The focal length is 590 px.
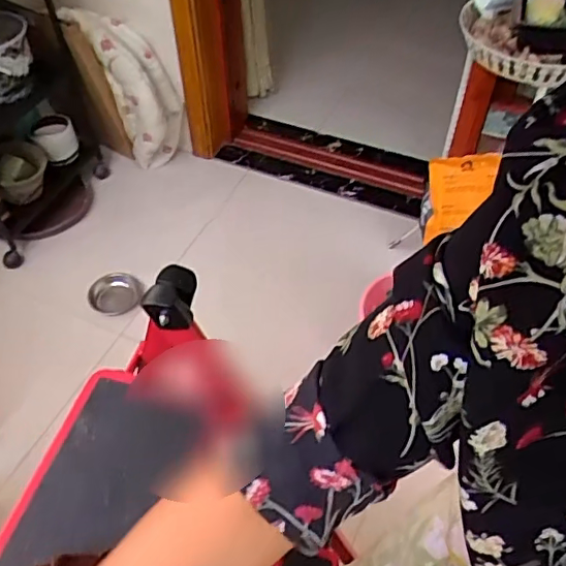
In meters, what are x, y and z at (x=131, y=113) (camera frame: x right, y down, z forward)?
(-0.458, -0.514, 1.777)

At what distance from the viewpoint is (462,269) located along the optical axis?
0.27 m

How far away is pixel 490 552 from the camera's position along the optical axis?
1.042ft

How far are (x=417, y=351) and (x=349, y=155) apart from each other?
1819mm

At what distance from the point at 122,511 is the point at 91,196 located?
149.1 centimetres

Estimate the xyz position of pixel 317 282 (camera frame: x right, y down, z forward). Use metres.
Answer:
(0.101, -0.002, 1.722)

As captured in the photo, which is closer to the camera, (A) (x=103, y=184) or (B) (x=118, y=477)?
(B) (x=118, y=477)

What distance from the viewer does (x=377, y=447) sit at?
0.984ft

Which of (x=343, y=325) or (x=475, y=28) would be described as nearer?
(x=475, y=28)

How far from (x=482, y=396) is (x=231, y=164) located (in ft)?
6.08

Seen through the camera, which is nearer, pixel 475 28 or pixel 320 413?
pixel 320 413

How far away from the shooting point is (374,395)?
292 millimetres

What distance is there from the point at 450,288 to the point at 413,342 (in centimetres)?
3.0

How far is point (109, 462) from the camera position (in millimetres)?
602

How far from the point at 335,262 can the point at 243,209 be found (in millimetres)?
323

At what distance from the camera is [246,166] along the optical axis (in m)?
2.01

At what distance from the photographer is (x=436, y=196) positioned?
4.706 feet

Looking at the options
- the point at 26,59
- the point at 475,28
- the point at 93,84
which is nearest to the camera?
the point at 475,28

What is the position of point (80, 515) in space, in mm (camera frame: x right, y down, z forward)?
(-194, 222, 561)

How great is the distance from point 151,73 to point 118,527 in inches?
57.31

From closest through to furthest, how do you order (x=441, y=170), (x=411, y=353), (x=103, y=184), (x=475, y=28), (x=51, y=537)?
(x=411, y=353) → (x=51, y=537) → (x=475, y=28) → (x=441, y=170) → (x=103, y=184)

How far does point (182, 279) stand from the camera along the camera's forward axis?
1.872 ft

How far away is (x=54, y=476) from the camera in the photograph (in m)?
0.57
